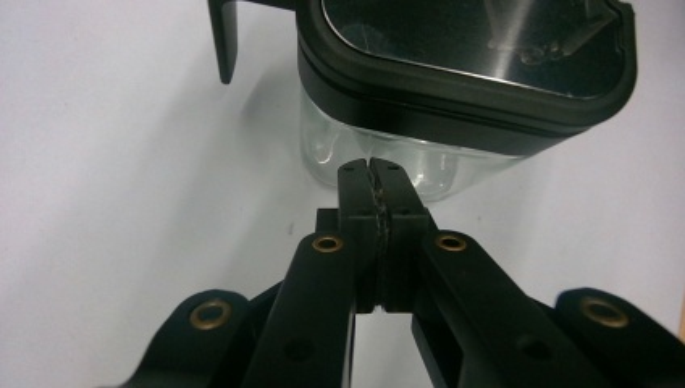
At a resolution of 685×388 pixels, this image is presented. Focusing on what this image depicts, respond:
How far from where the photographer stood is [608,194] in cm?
16.9

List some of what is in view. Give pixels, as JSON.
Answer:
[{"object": "container", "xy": [451, 89]}, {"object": "lid latch", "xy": [225, 41]}]

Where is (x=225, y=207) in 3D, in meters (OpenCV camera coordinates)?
(-0.048, 0.005, 0.144)

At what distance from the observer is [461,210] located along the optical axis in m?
0.157

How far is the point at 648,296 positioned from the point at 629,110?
0.093 metres

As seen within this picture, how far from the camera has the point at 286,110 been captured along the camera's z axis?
0.513ft

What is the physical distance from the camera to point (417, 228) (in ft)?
0.263

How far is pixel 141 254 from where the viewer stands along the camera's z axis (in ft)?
0.445

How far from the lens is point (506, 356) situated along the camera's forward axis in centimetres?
4.6

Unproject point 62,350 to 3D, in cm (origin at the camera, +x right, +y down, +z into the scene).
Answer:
(-10.1, 5.6, 12.5)

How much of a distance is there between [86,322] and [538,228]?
7.48 inches

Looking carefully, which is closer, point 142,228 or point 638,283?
point 142,228

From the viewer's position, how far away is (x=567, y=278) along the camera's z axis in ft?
0.516

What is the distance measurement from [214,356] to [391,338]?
0.106 meters

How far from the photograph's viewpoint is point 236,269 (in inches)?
5.48

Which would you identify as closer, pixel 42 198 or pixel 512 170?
pixel 42 198

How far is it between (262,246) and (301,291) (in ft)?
0.279

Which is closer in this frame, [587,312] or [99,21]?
[587,312]
